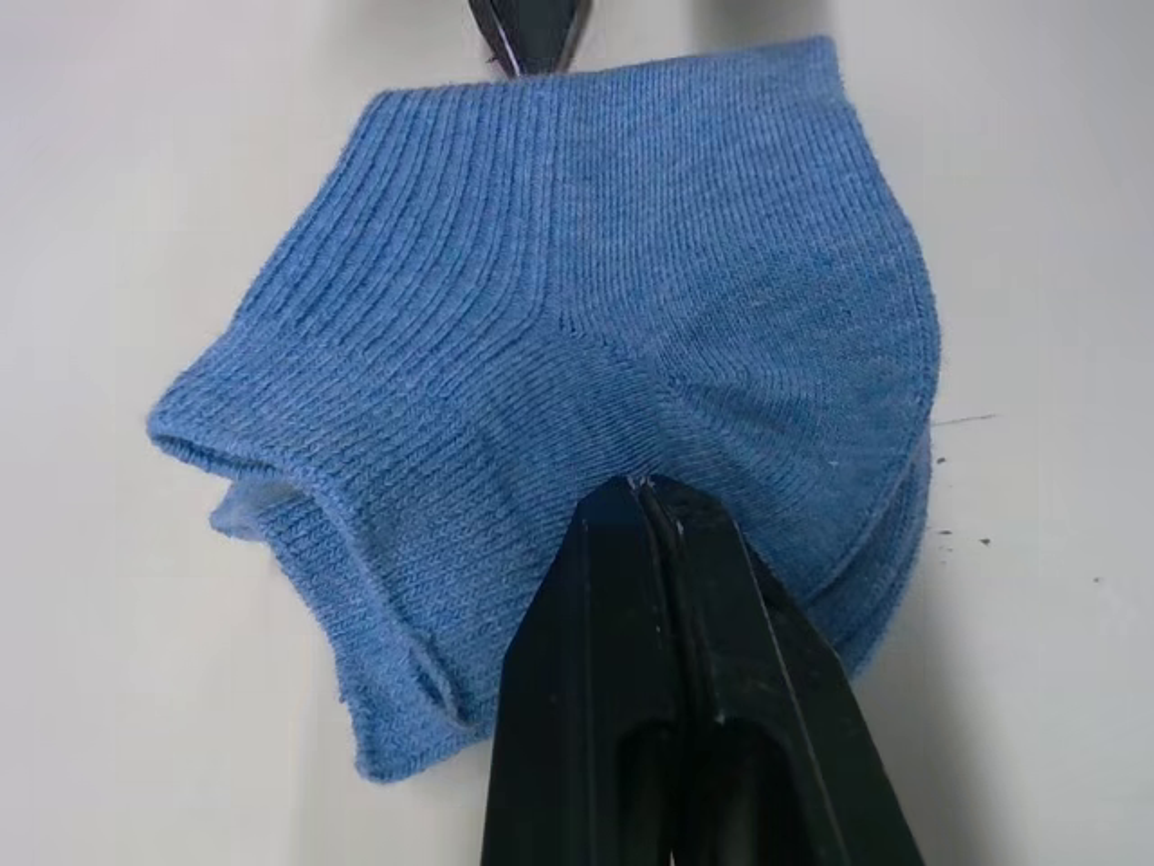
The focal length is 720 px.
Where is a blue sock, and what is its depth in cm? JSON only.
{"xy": [547, 287], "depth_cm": 10.9}
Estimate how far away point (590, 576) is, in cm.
7.0
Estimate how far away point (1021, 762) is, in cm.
7.8
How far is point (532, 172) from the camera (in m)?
0.118
